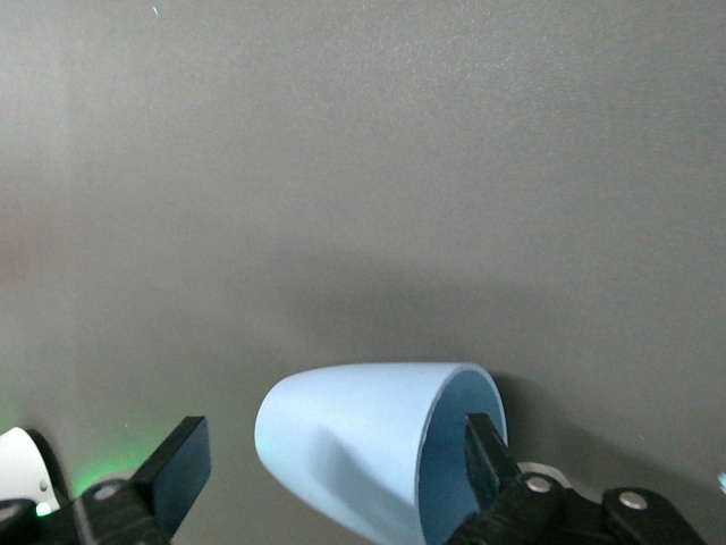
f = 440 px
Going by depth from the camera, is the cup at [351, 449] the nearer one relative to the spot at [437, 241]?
yes
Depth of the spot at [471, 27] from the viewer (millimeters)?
approx. 189 mm
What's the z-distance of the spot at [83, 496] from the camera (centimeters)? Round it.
approx. 10 cm
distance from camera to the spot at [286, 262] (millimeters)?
approx. 267 mm
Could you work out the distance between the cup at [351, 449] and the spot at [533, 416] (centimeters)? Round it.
approx. 9 cm
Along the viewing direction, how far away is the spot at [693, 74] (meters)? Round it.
approx. 0.15 m
